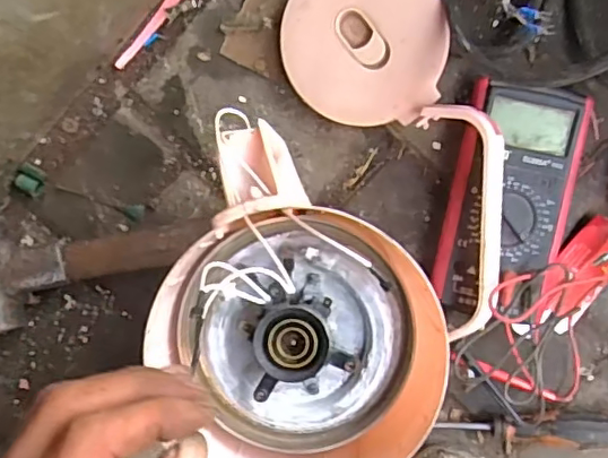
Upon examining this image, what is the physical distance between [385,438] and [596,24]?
1.184ft

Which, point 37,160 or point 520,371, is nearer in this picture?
point 520,371

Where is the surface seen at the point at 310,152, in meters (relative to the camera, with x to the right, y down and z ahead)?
(0.005, -0.062, 0.513)

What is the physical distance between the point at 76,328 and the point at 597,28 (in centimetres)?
48.5

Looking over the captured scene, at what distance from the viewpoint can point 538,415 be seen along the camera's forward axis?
480 millimetres

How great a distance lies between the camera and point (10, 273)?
0.51 m

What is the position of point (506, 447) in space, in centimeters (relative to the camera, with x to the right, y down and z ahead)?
(16.8, 18.1, 51.1)

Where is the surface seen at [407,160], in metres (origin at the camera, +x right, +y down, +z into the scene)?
(0.084, -0.056, 0.509)

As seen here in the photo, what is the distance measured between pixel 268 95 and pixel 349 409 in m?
0.28

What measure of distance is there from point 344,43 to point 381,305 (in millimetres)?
241

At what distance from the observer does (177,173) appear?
20.93 inches

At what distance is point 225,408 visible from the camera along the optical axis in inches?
13.37

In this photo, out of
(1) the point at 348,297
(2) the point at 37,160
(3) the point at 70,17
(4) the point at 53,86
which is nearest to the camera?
(1) the point at 348,297

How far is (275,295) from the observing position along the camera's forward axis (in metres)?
0.32

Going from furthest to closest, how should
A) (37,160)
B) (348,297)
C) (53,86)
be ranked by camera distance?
(37,160) > (53,86) > (348,297)

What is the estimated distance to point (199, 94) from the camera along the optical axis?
0.52 m

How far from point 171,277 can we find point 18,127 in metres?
0.26

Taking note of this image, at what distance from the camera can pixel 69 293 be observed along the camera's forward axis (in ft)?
1.75

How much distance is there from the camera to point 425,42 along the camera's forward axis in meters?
0.47

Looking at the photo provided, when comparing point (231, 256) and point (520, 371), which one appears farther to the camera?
point (520, 371)

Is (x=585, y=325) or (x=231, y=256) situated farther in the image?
(x=585, y=325)

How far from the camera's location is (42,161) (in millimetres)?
532

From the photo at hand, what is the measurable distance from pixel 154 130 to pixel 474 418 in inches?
13.96
